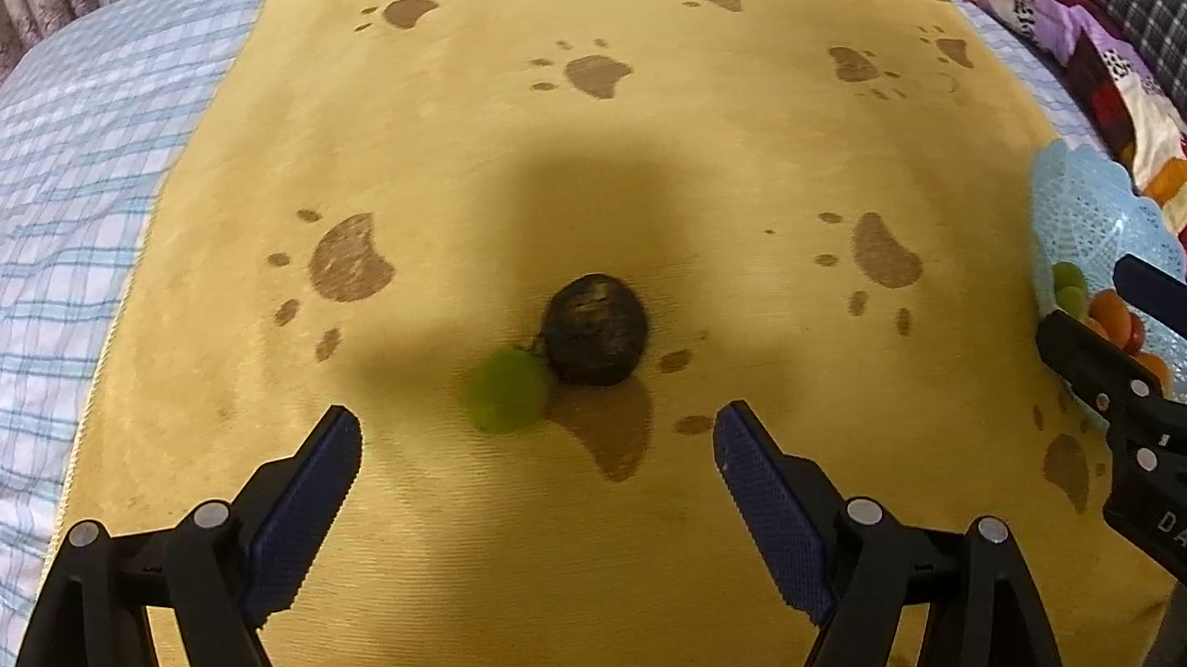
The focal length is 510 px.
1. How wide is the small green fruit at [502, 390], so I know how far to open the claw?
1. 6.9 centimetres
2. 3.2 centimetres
2
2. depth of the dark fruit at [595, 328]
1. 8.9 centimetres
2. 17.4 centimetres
2
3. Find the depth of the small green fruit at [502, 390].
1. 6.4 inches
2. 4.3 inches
1
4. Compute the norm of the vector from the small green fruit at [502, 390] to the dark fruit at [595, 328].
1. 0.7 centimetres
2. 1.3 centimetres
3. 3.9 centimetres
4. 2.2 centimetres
3
